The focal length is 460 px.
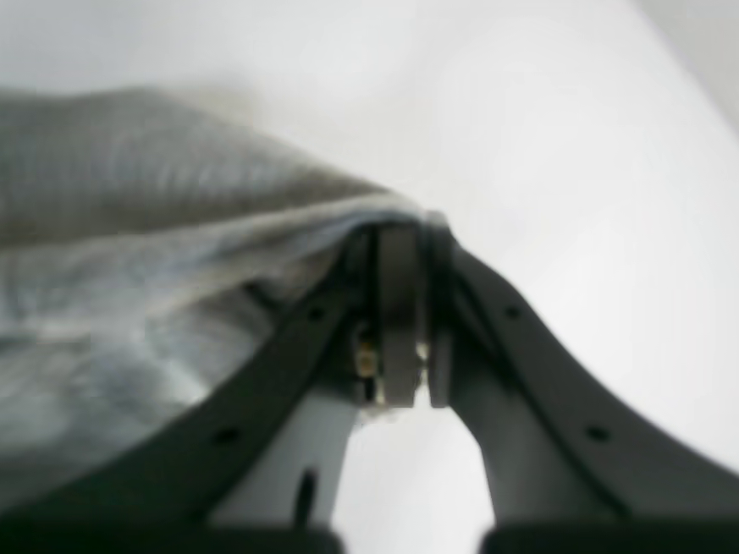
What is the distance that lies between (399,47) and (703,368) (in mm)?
262

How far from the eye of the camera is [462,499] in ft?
0.727

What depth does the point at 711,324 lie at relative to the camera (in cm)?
27.6

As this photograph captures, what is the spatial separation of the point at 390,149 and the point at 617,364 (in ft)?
0.578

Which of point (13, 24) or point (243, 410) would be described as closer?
point (243, 410)

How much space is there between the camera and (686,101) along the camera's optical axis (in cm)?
28.3

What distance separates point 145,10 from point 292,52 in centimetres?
6.2

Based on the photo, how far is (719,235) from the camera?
0.938 ft

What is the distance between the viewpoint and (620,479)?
0.049 metres

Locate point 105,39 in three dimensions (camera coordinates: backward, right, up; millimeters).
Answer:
(-204, -110, 100)

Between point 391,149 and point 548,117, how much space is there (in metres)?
0.100

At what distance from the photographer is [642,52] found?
0.274 metres

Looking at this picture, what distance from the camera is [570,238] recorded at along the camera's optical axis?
26.3cm

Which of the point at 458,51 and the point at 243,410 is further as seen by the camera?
the point at 458,51

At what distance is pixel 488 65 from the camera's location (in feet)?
0.828

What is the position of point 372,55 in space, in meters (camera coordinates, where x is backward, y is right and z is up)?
(-0.236, 0.002, 0.114)
